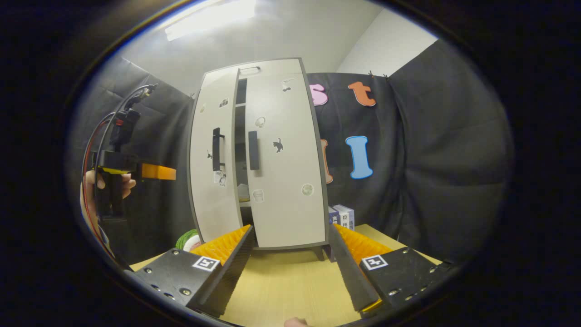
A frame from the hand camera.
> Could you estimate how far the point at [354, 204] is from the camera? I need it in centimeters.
About 87.9 centimeters from the camera.
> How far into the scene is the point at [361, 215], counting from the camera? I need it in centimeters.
The depth is 87.4 centimeters.
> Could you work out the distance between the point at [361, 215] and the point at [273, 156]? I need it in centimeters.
About 78.2 centimeters.
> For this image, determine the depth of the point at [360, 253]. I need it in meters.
About 0.083 meters.
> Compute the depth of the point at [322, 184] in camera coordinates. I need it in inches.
19.4 inches or so.
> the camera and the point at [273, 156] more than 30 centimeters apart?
Yes
